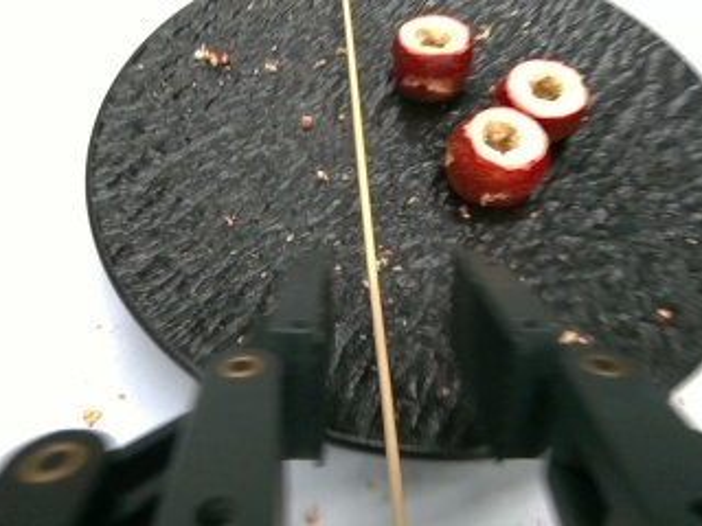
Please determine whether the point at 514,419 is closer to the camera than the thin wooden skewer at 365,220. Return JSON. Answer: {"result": true}
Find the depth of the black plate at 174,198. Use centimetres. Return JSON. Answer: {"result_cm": 14.4}
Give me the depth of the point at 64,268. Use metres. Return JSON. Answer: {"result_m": 0.150}
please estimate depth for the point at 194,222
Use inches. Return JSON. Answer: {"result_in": 5.6}
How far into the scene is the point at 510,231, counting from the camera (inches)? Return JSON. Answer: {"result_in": 5.9}
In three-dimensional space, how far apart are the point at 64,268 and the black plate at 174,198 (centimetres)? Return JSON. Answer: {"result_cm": 4.4}
